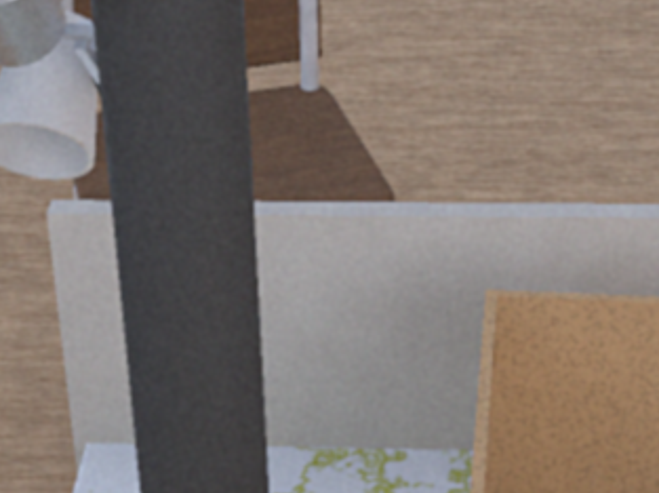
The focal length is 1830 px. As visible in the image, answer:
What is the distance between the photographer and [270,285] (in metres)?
1.38

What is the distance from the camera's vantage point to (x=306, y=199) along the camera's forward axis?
262.2 centimetres

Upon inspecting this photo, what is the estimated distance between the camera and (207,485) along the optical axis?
817 mm

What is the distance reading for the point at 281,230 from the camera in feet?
4.44

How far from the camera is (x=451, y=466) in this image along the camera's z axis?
143.0 centimetres

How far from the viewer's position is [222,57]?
2.376 ft

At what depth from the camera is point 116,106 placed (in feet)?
2.41
